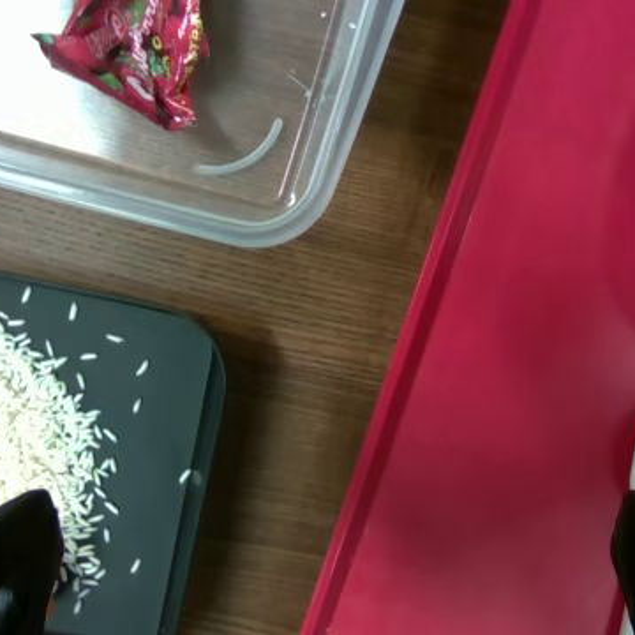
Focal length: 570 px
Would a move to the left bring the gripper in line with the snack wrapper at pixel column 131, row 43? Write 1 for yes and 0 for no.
1
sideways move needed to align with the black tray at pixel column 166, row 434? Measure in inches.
Left by 2.8 inches.
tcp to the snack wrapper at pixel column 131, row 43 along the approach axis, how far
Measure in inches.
5.1 inches.
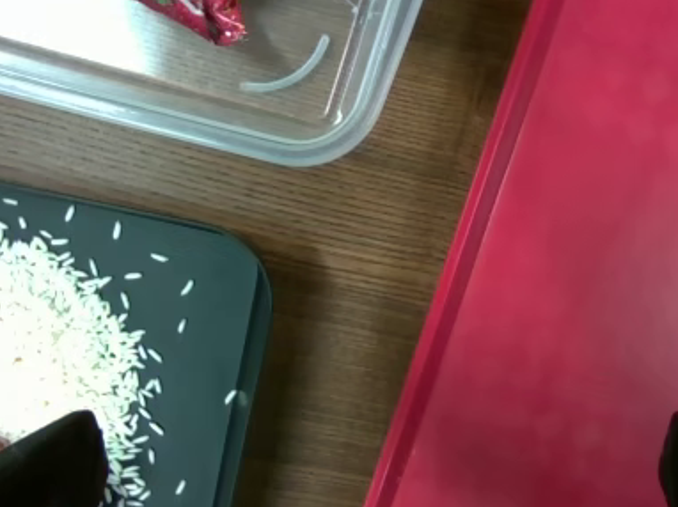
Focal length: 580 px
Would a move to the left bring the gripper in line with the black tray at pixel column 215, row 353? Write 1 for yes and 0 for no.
1
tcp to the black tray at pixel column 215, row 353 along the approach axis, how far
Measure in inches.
4.7 inches.
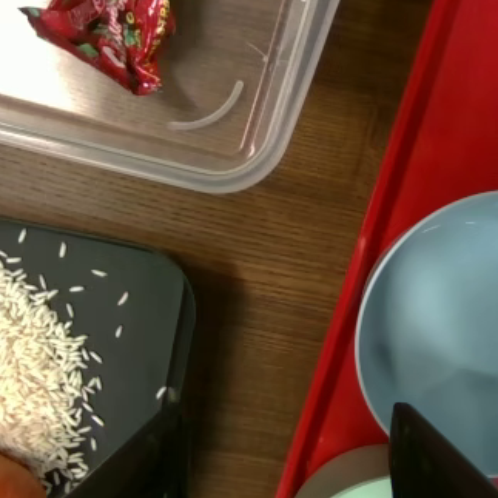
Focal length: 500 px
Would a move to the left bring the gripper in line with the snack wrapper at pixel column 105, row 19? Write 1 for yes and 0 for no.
1
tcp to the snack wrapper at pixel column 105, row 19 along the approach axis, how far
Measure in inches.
5.1 inches.
